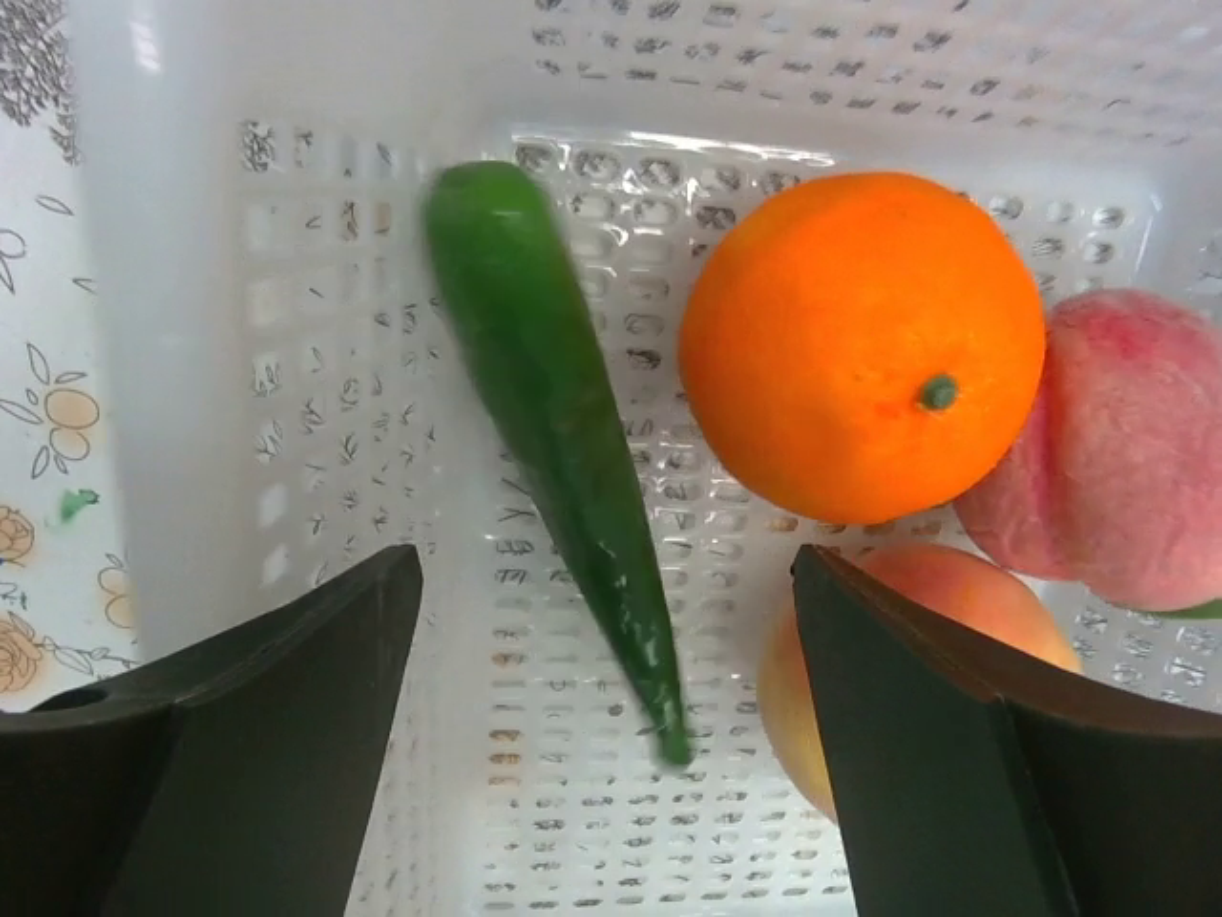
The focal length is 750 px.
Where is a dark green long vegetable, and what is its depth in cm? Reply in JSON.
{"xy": [520, 316], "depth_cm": 15.4}
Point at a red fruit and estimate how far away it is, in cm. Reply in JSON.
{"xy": [1131, 453], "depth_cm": 14.9}
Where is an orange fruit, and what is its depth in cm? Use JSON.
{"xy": [863, 329], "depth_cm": 13.0}
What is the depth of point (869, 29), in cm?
18.0
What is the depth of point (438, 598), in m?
0.222
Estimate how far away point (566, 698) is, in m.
0.240
